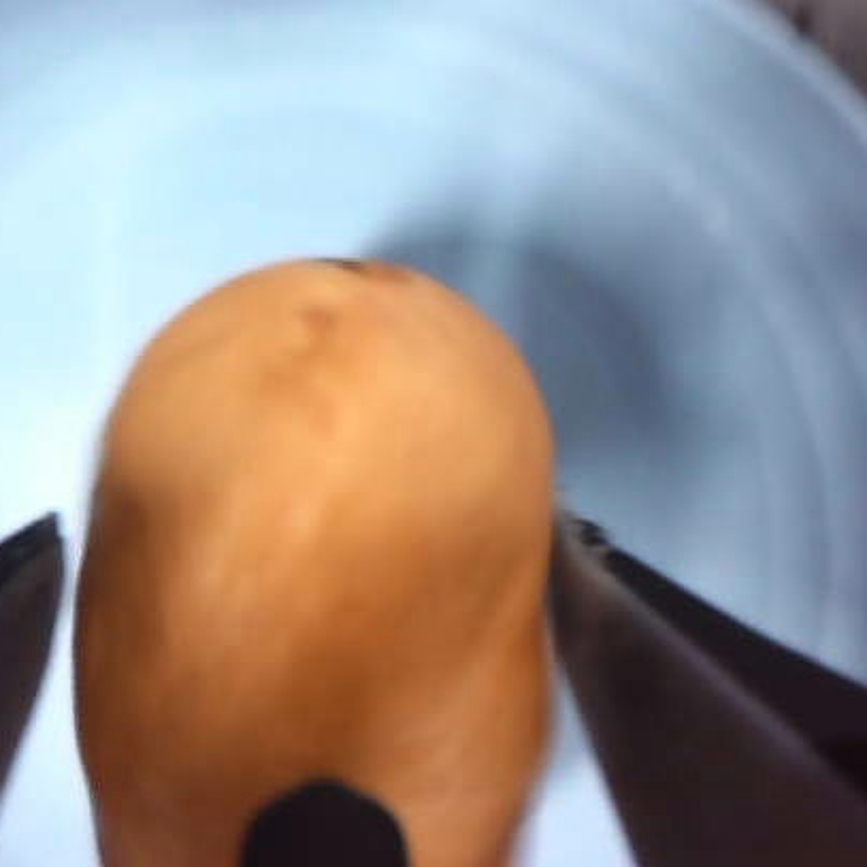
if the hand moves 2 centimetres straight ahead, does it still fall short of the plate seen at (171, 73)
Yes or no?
yes
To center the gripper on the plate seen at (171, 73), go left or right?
left
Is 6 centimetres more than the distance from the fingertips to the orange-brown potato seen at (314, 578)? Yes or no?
yes
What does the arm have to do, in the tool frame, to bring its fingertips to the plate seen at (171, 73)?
left by 2.1 centimetres, up by 5.9 centimetres, forward by 4.2 centimetres
